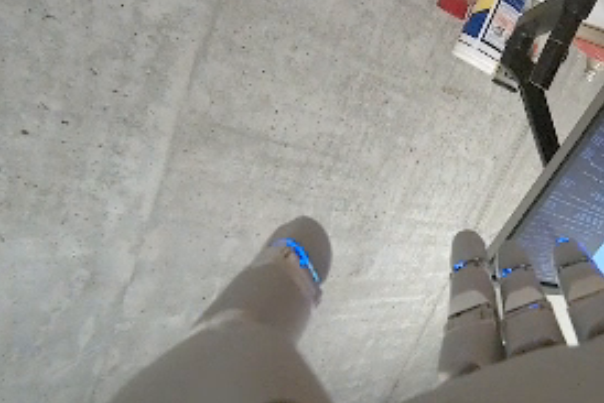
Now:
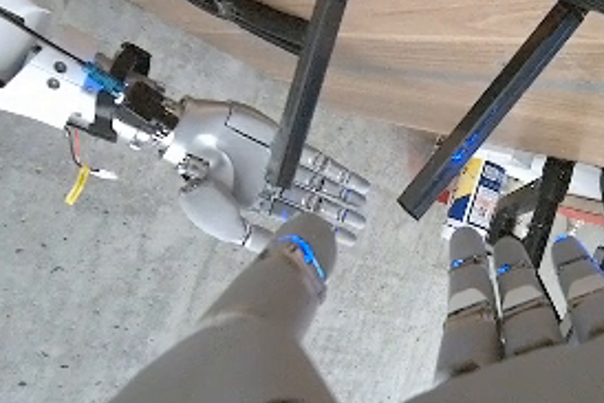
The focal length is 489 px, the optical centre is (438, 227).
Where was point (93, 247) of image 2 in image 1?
[85, 0]
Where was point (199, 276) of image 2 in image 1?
[199, 52]
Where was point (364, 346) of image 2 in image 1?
[364, 159]
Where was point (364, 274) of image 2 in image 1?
[370, 83]
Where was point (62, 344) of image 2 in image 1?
[61, 99]
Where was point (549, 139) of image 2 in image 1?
out of view
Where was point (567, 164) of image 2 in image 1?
out of view
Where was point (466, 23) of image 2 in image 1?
out of view
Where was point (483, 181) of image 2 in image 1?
out of view
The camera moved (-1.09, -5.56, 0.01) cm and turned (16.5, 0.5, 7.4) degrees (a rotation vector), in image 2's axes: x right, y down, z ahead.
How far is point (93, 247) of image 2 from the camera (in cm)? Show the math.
Match in image 1: (85, 0)
Lens distortion: small, but non-square pixels can throw off triangulation
Depth by eye ≈ 82.5 cm
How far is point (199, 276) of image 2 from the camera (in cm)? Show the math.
Match in image 1: (199, 52)
Lens distortion: small, but non-square pixels can throw off triangulation
Depth by eye ≈ 96.6 cm
